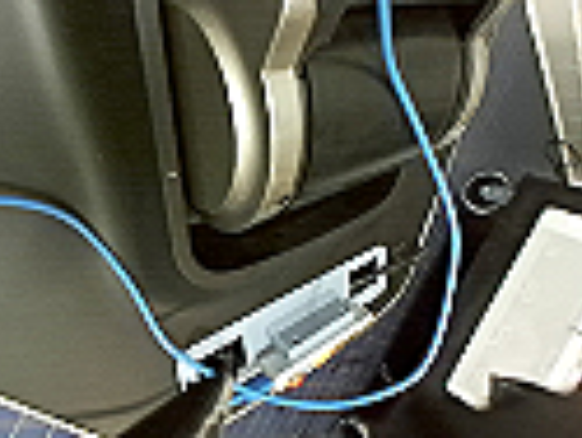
### Distance of the surface at (x=86, y=146) from the lens? No need to be exact. Use a full sentence.
The distance from the camera to the surface at (x=86, y=146) comes out to 0.20 metres.

### What's the range from the camera to the surface at (x=253, y=170)? No need to be exact. Use a full sentence.
Along the camera's viewing axis, the surface at (x=253, y=170) is 0.17 metres out.

### whether the surface at (x=318, y=225) is farther from the viewer than the surface at (x=20, y=165)
yes

